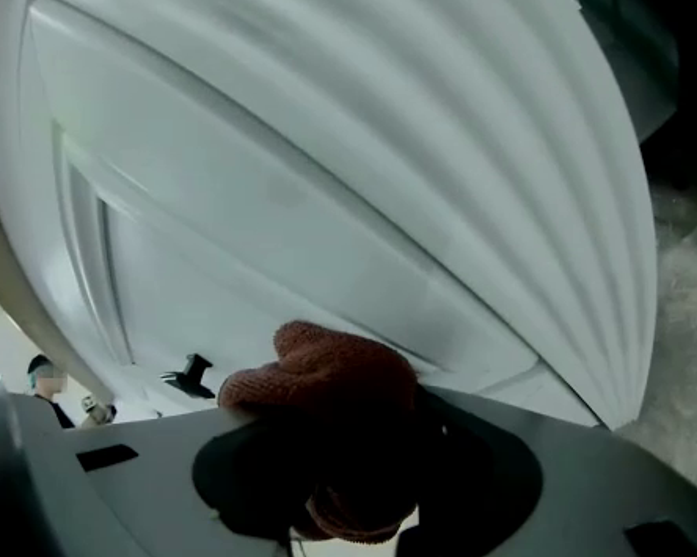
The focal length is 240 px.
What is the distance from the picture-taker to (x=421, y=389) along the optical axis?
93 mm

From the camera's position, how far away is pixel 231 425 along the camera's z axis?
0.068 m

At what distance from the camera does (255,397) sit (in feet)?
0.267

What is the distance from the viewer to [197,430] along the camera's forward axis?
6.2 cm

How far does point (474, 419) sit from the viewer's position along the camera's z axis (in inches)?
2.76
